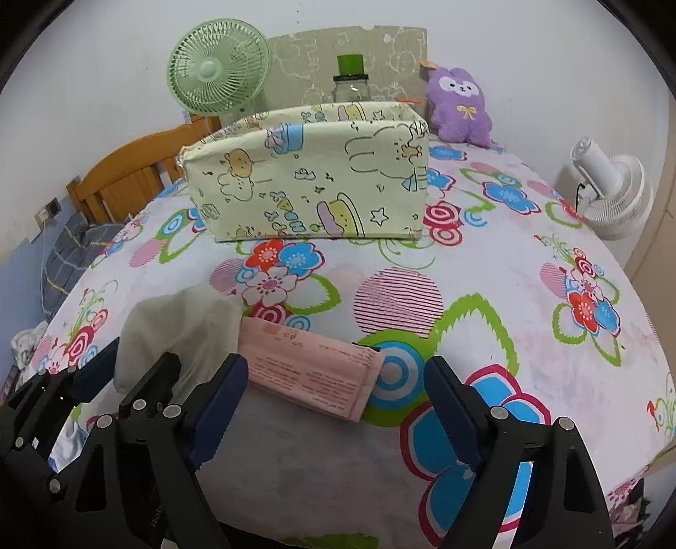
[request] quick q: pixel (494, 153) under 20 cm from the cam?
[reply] No.
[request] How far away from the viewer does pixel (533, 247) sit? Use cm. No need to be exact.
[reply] Roughly 19 cm.
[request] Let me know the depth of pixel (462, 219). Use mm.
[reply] Pixel (462, 219) sits about 221 mm away.
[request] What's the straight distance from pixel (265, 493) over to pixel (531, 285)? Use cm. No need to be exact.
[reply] Around 22 cm, point to point.
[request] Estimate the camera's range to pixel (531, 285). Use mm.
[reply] Close to 157 mm.
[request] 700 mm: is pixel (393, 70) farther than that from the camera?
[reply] No.
